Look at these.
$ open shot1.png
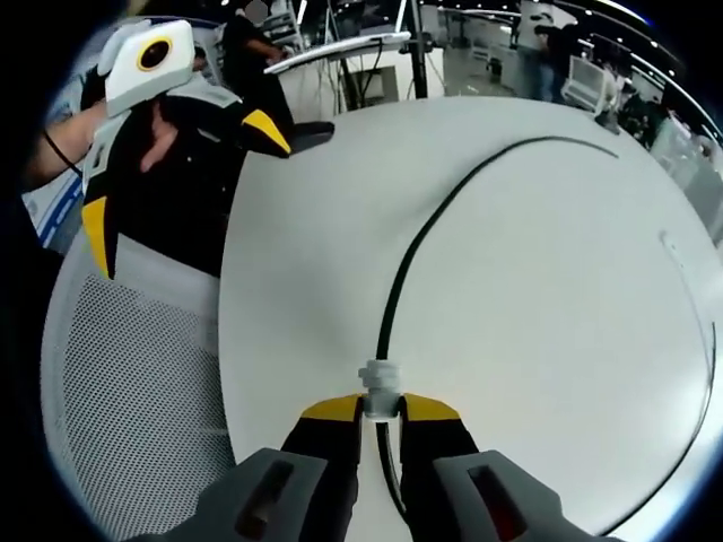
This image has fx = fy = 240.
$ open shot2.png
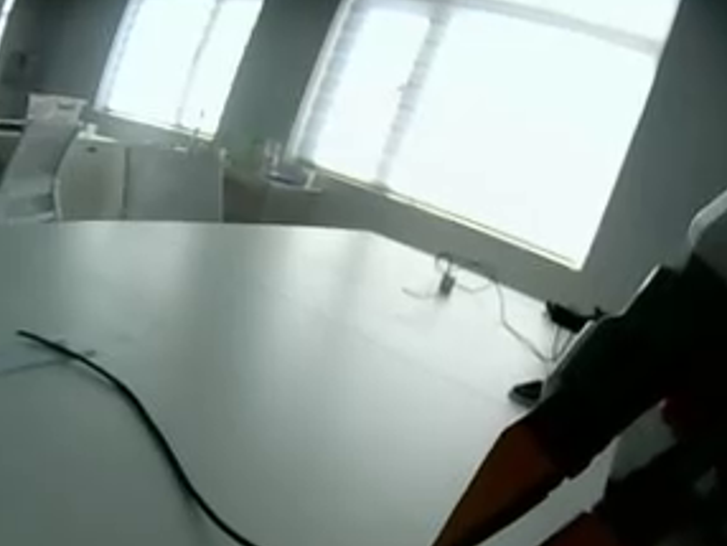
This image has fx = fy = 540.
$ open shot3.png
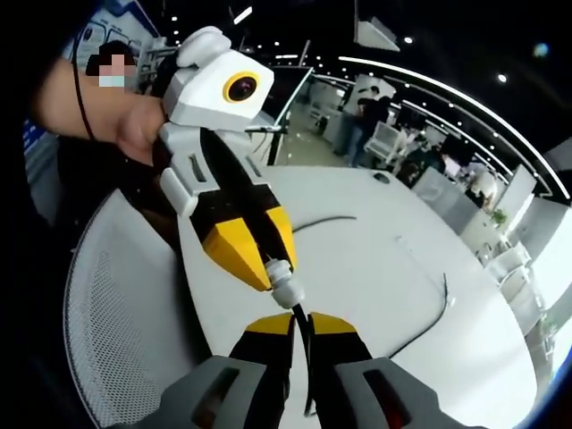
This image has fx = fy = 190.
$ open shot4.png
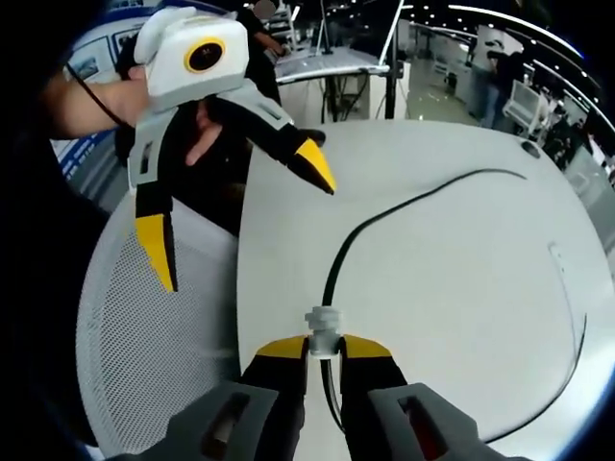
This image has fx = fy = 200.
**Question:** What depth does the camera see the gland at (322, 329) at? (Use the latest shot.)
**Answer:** ~10.9 centimetres.

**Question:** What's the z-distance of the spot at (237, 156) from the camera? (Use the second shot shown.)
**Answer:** ~324.8 centimetres.

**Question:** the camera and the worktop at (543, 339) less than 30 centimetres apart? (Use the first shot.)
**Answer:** Yep.

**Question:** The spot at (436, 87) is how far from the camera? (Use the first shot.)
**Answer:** ~135.9 centimetres.

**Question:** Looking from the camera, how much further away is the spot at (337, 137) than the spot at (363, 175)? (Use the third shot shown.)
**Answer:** ~251.4 centimetres.

